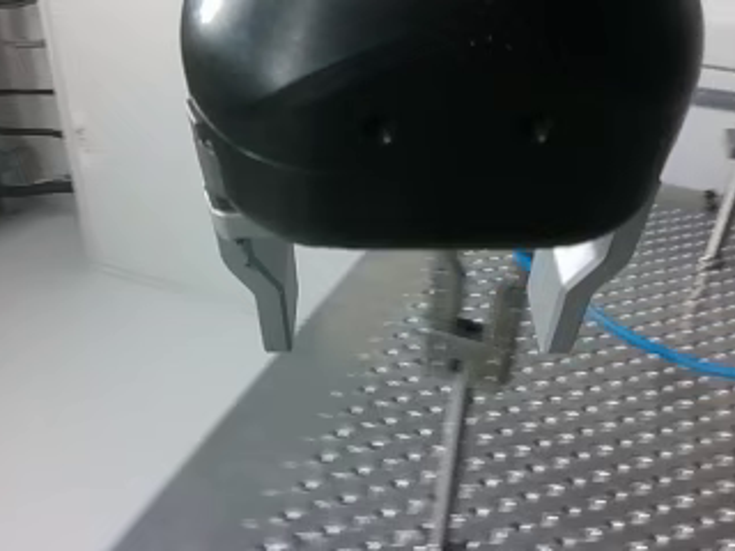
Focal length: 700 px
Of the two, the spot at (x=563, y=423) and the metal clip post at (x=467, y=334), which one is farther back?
The spot at (x=563, y=423), by depth.
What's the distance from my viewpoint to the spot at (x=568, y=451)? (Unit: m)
Estimated at 0.37 m.
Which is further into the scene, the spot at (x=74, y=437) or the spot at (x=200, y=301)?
the spot at (x=200, y=301)
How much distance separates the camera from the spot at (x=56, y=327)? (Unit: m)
The depth is 1.58 m.
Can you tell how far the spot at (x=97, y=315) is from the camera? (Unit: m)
Maybe 1.62 m.
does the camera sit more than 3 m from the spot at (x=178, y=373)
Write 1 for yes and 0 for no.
0
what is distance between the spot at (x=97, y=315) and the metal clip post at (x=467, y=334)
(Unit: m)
About 1.53 m apart.
